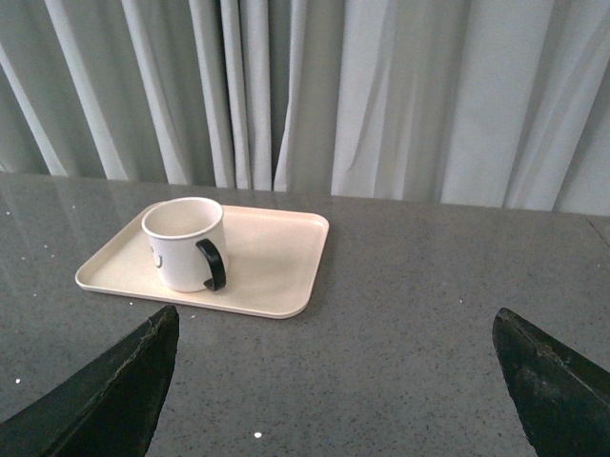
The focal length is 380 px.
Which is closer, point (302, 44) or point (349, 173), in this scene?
point (302, 44)

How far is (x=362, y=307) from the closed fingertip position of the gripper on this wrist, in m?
0.356

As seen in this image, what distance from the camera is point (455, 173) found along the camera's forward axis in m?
0.616

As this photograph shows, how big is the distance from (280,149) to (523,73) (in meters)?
0.377

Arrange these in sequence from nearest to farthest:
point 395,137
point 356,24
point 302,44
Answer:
point 356,24, point 302,44, point 395,137

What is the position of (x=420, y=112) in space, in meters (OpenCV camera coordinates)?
(0.177, -0.185, 0.580)

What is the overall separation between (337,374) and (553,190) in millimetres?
475

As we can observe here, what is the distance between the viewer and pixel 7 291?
0.477 m

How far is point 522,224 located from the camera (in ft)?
1.989

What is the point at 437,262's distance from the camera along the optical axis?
0.520 meters

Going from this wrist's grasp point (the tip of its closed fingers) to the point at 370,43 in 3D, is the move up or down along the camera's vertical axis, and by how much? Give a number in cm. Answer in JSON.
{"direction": "up", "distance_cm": 28.1}

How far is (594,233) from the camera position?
1.897ft

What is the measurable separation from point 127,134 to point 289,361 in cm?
56.1

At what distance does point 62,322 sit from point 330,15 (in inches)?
20.77

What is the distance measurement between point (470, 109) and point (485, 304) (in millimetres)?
286

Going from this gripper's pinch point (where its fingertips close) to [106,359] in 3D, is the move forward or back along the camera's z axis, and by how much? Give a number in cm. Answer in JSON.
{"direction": "back", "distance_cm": 2.5}

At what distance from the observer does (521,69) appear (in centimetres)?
50.2

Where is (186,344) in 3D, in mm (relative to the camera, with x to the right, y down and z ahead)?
(-126, 118, 401)

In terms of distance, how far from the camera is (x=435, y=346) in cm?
39.5

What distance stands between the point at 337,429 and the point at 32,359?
1.041 ft

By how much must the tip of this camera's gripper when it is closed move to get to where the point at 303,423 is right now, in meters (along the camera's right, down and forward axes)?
(-0.009, 0.141, 0.225)

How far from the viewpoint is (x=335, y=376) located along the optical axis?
14.38 inches

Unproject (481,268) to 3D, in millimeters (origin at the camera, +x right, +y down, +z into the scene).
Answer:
(236, 48, 506)

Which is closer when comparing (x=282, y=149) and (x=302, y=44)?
(x=302, y=44)

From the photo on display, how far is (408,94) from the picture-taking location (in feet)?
1.836

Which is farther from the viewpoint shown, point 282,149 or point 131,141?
point 131,141

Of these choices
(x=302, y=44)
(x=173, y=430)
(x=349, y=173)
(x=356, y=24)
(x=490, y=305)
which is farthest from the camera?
(x=349, y=173)
